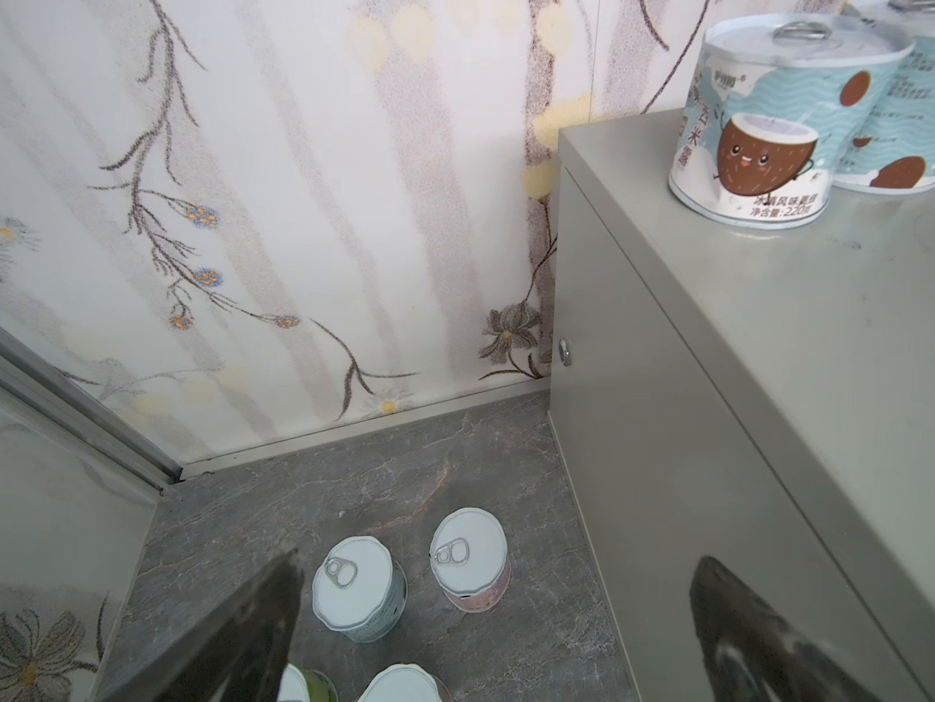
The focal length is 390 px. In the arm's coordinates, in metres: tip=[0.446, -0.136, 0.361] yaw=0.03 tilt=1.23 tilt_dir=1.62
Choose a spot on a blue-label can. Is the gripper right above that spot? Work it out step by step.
Blue-label can: at (790, 79)
Spot straight below the gripper: (491, 579)
Gap right in the image ≈ 0.117 m
Gap up in the image ≈ 0.138 m
Image right, in the arm's axes = (cos(yaw), sin(yaw)) = (cos(0.03), sin(0.03)) = (1.000, 0.030)
Image up, in the arm's axes = (-sin(yaw), cos(yaw)) = (-0.030, 1.000)
Move = gap right × image right + gap up × image up = 0.117 × (1.000, 0.030) + 0.138 × (-0.030, 1.000) = (0.113, 0.142) m
Target = tip + move = (0.446, -0.136) + (0.113, 0.142) = (0.559, 0.006) m
Length of the move = √(0.113² + 0.142²) = 0.181 m
Lined up (within 0.02 m)? 0.181 ≥ 0.02, so no
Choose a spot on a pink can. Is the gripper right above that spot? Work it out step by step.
Pink can: at (471, 564)
Spot straight below the gripper: (491, 579)
Gap right in the image ≈ -0.035 m
Gap up in the image ≈ 0.090 m
Image right, in the arm's axes = (cos(yaw), sin(yaw)) = (cos(0.03), sin(0.03)) = (1.000, 0.030)
Image up, in the arm's axes = (-sin(yaw), cos(yaw)) = (-0.030, 1.000)
Move = gap right × image right + gap up × image up = -0.035 × (1.000, 0.030) + 0.090 × (-0.030, 1.000) = (-0.038, 0.089) m
Target = tip + move = (0.446, -0.136) + (-0.038, 0.089) = (0.408, -0.047) m
Length of the move = √((-0.038)² + 0.089²) = 0.097 m
Lined up (within 0.02 m)? 0.097 ≥ 0.02, so no
